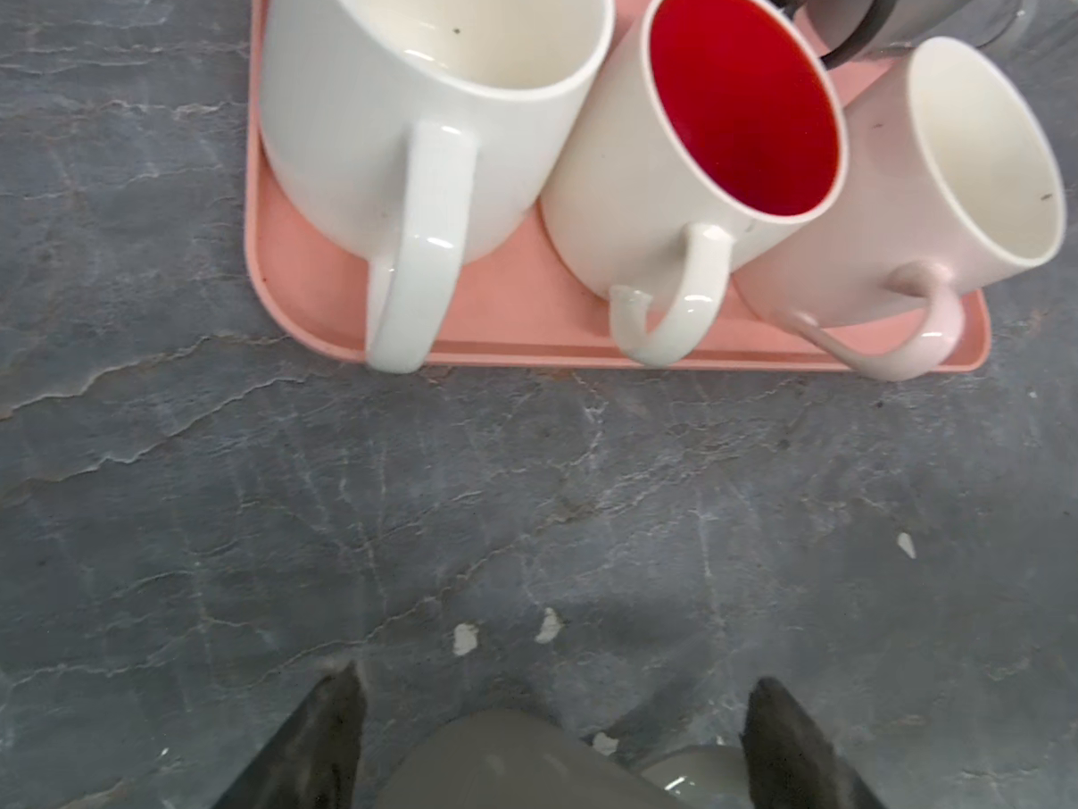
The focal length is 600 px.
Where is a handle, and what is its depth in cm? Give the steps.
Position in the image: (411, 277)
Edges: (385, 372), (453, 126)
Apparent size = √((453 - 385)² + (372 - 126)²) = 255 px
True size ≈ 6.4 cm
Depth = focal length · true size / apparent size = 600 · 6.4 / 255 = 15.1 cm
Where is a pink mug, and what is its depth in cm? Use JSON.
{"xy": [947, 210], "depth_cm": 18.6}
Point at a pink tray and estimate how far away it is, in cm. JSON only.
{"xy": [525, 314], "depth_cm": 22.6}
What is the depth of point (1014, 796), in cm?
27.4
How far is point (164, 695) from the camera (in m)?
0.155
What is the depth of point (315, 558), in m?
0.178
